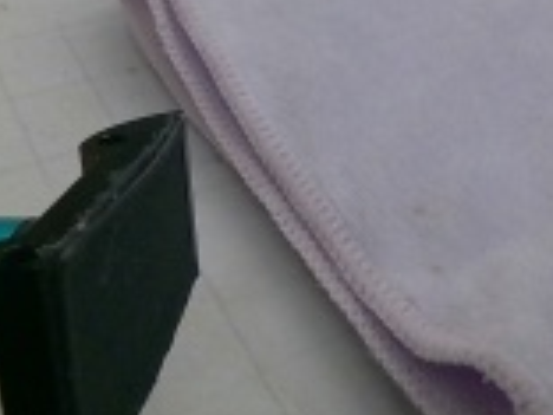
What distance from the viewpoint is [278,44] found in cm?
20.1

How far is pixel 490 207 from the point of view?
0.174 m

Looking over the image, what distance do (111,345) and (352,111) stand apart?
4.84 inches

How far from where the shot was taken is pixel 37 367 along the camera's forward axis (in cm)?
6.9

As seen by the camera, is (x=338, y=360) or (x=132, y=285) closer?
(x=132, y=285)

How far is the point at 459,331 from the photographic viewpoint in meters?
0.150

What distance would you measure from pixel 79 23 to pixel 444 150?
110 mm

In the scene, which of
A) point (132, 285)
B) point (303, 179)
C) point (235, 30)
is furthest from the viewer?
point (235, 30)

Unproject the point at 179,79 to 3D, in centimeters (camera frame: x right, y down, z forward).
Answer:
(-2.4, -3.3, 19.8)

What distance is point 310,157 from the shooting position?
0.578ft

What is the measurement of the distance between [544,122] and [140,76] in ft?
0.353

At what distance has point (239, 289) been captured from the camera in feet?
0.546

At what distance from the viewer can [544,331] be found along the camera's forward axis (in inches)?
5.93

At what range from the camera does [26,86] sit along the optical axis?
20.2 centimetres

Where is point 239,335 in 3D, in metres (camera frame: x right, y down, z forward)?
(-0.007, 0.025, 0.159)

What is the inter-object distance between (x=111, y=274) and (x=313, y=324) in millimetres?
90

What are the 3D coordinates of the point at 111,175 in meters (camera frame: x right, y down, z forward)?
(-0.017, -0.004, 0.083)

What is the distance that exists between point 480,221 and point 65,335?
120mm

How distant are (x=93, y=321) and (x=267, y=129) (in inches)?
4.27

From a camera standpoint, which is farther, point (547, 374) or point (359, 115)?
point (359, 115)

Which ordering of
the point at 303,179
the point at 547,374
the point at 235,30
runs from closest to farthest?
the point at 547,374
the point at 303,179
the point at 235,30

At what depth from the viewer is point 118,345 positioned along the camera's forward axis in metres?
0.078
